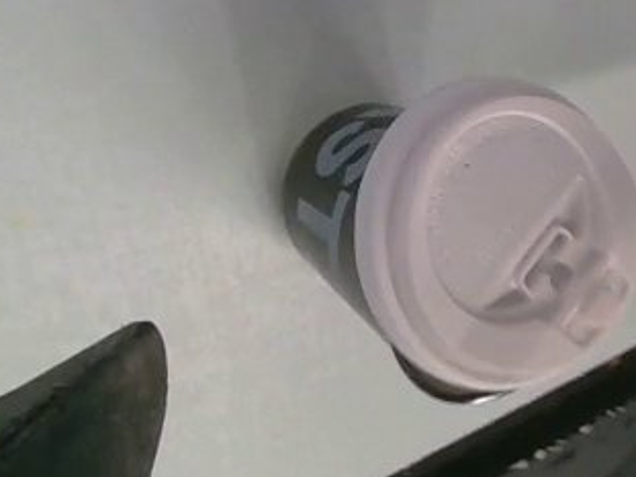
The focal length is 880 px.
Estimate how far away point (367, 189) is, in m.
0.235
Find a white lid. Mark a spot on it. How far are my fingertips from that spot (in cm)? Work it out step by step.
Where the fingertips would meet: pixel (408, 337), depth ≈ 14.9 cm
White lid: pixel (500, 199), depth ≈ 24.2 cm
Ahead = object depth - fingertip depth = 24.2 - 14.9 = 9.3 cm
Right of the fingertips ≈ 2.4 cm
Down from the fingertips ≈ -2.7 cm
Straight-line distance = √(ahead² + right² + down²) = √(9.3² + 2.4² + (-2.7)²) = 10.0 cm
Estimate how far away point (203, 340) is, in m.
0.319
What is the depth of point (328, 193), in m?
0.278
